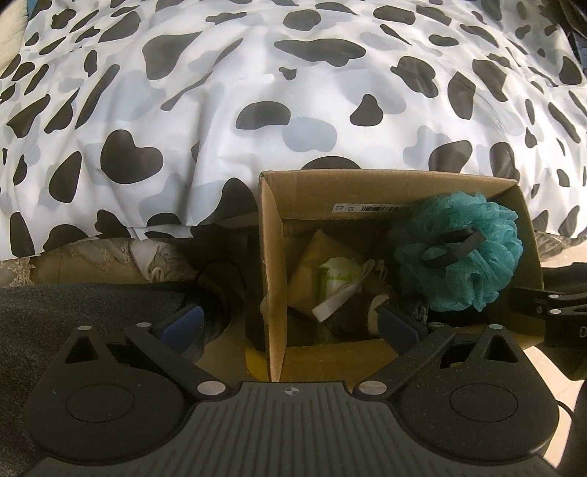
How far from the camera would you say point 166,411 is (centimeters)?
4.9 centimeters.
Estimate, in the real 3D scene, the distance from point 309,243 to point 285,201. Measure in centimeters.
8.6 centimeters.
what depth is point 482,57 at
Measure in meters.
0.273 meters.
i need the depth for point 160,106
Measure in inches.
8.8 inches.
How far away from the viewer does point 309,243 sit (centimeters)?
31.1 centimeters.
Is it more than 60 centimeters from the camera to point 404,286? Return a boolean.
False
